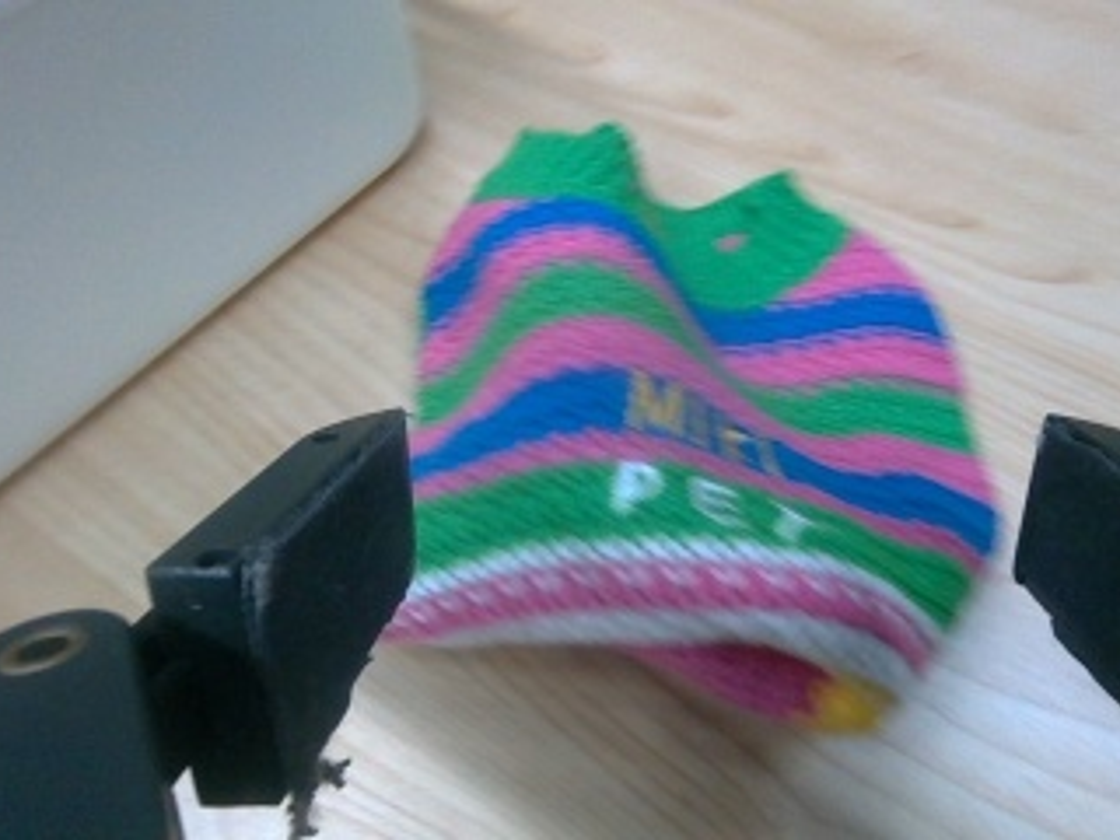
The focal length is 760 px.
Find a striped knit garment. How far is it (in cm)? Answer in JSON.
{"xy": [705, 495], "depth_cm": 12.0}
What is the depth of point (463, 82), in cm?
24.9
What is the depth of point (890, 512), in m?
0.142
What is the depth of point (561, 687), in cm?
15.7
